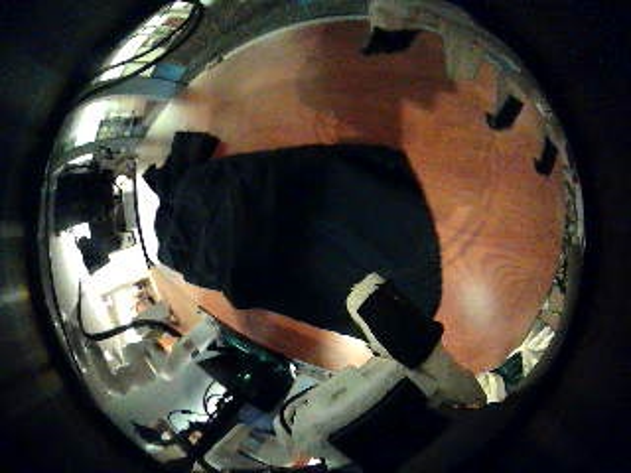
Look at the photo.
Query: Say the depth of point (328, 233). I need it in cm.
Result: 16.0 centimetres.
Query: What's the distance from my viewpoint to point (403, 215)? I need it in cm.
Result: 12.8 centimetres.
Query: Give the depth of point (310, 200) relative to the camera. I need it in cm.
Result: 15.7 centimetres.
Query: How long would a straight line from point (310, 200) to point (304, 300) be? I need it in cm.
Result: 13.5 centimetres.
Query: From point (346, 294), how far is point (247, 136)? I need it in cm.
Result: 24.1 centimetres.
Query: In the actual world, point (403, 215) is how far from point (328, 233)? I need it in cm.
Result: 7.8 centimetres.
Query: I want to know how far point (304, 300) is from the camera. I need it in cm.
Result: 19.6 centimetres.
